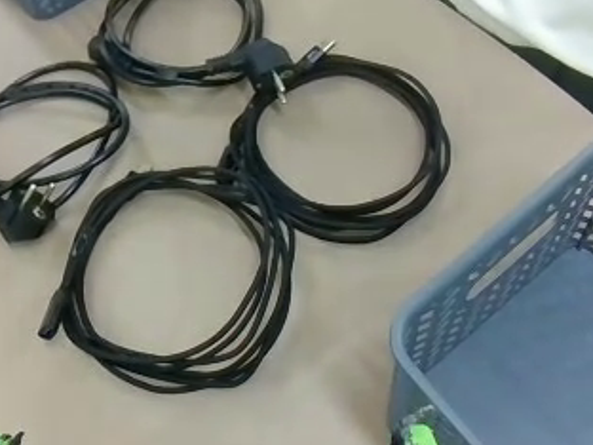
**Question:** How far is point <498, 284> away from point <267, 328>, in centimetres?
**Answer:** About 14.6 cm.

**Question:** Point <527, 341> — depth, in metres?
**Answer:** About 0.440 m.

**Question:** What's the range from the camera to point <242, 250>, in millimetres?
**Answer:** About 483 mm.

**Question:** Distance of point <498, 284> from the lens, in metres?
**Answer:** About 0.402 m.

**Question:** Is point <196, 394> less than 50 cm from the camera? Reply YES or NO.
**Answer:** YES.

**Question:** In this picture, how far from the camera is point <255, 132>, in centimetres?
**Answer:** About 52.5 cm.

